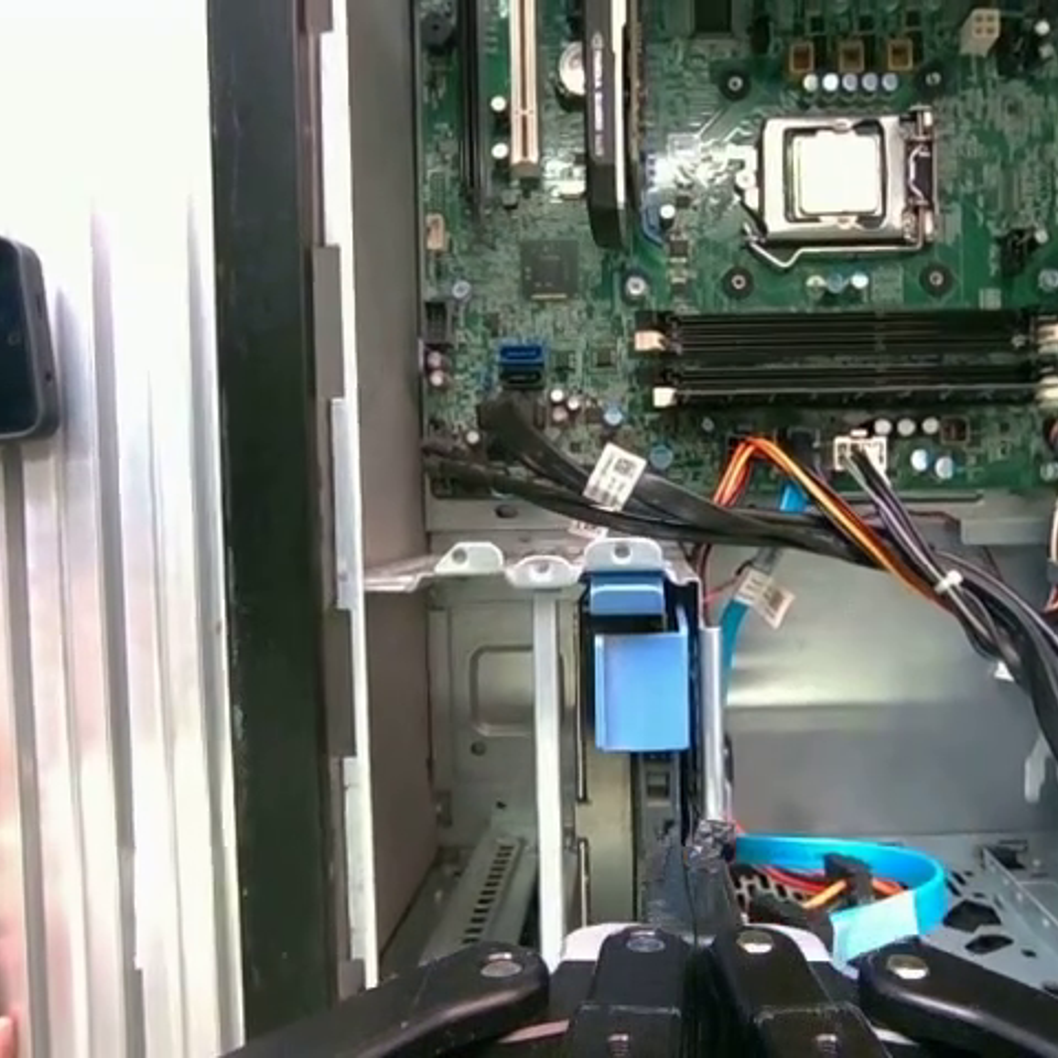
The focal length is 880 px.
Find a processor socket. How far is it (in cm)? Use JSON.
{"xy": [843, 186], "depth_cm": 32.4}
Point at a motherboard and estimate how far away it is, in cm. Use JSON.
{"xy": [721, 221], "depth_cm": 32.9}
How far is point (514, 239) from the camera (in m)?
0.33
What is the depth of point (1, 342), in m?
0.34
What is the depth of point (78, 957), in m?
0.36
